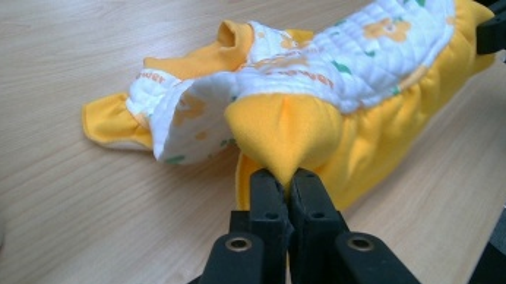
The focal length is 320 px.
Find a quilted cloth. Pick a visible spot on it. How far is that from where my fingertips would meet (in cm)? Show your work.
Where the fingertips would meet: pixel (275, 196), depth: about 11.4 cm
Quilted cloth: pixel (322, 100), depth: about 14.9 cm
Forward = object depth - fingertip depth = 14.9 - 11.4 = 3.5 cm
Right of the fingertips: about 2.5 cm
Down from the fingertips: about -4.3 cm
Straight-line distance = sqrt(forward^2 + right^2 + down^2) = sqrt(3.5^2 + 2.5^2 + (-4.3)^2) = 6.1 cm
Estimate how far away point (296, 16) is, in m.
0.391
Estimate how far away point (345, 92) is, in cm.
16.8
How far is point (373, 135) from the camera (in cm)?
17.8
